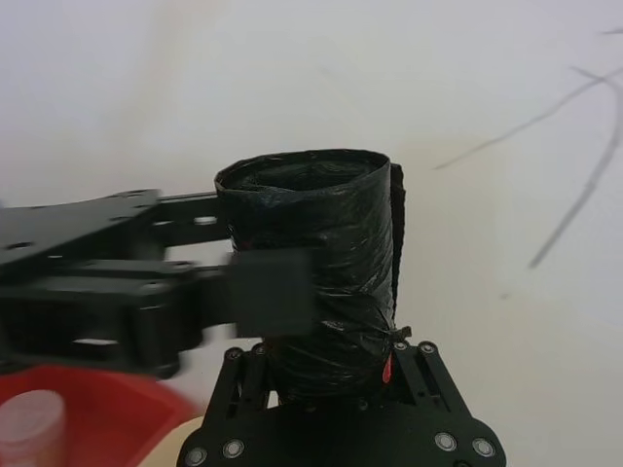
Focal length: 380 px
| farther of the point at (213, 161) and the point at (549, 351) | point at (213, 161) |
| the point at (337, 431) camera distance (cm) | 10.3 |
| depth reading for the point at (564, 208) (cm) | 21.7 |
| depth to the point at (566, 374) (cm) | 24.7 |
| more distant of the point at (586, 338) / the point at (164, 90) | point at (164, 90) |
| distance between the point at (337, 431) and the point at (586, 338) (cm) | 21.1 |
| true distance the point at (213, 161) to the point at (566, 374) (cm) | 28.3 |
